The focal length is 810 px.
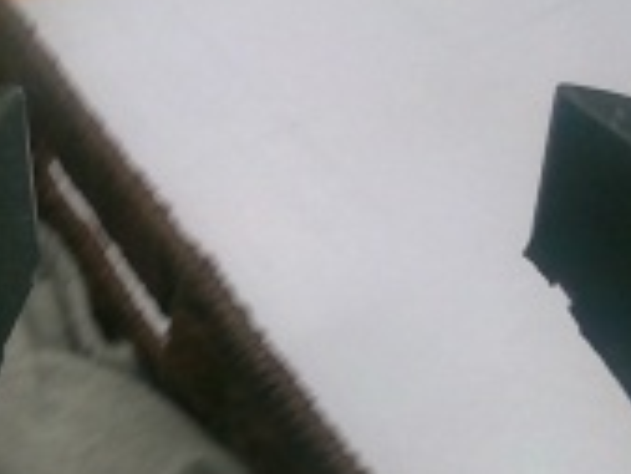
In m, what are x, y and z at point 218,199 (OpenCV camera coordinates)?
(-0.042, -0.016, 0.347)

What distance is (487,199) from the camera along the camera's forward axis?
0.376 m

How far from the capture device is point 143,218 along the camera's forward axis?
7.29 inches

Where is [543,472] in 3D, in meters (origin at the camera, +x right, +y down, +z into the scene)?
(0.079, 0.082, 0.295)

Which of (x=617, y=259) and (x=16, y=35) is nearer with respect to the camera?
(x=617, y=259)

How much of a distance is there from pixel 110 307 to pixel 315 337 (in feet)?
0.326

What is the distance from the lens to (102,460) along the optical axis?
0.177m

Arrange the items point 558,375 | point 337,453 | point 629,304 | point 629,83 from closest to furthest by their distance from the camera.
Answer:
point 629,304
point 337,453
point 558,375
point 629,83

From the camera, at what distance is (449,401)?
0.306 metres

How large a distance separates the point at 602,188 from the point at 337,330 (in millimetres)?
225

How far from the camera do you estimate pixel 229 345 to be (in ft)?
0.566

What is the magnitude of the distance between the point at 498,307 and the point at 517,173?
82 mm

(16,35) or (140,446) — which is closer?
(140,446)

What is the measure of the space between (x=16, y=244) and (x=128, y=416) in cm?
9.9

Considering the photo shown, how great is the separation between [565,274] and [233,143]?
0.279 meters

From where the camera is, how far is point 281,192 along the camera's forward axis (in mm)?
357

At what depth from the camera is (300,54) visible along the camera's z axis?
421 mm

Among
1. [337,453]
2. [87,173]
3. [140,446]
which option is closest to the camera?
[337,453]

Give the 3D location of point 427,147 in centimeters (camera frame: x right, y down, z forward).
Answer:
(5.2, -4.3, 39.1)

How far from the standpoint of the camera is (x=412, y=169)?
379mm

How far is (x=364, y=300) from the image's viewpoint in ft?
1.076

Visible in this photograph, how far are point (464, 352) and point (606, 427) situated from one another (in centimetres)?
5.6

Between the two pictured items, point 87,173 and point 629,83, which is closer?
point 87,173
